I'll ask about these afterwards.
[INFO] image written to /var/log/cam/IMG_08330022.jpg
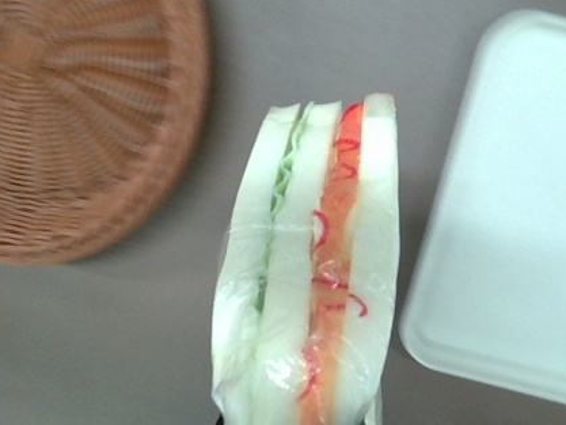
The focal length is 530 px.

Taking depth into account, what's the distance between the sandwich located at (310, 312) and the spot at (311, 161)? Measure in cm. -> 5.4
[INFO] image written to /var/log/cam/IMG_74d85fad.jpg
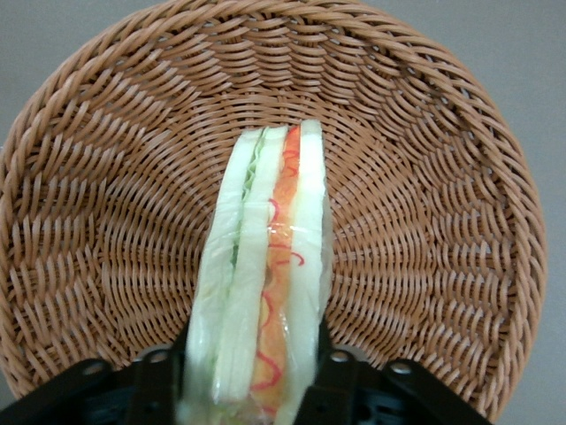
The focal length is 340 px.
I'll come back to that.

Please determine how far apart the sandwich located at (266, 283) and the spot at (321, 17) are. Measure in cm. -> 12.7
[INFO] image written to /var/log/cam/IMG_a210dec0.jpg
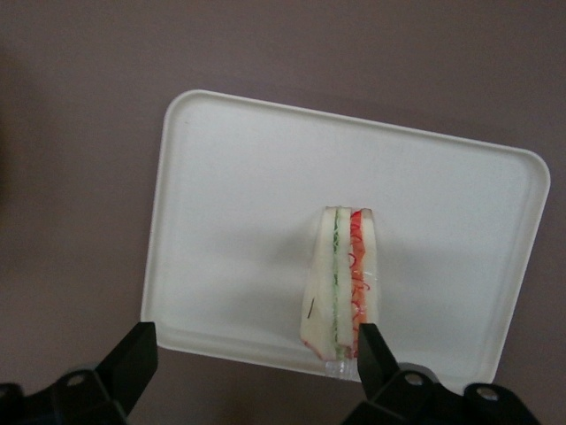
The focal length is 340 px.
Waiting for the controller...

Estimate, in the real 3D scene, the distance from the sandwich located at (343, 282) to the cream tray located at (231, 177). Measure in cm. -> 14.7
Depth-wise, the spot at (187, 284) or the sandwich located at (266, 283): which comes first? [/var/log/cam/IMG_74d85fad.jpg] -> sandwich located at (266, 283)
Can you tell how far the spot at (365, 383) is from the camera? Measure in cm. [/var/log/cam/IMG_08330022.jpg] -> 12.1
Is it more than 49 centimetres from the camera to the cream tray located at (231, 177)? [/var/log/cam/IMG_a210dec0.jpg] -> No
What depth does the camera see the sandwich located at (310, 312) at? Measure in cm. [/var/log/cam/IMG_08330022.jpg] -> 12.7
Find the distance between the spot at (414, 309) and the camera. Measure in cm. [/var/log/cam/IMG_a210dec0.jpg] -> 35.2
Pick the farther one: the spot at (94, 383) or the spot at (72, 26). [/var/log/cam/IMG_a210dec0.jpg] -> spot at (72, 26)
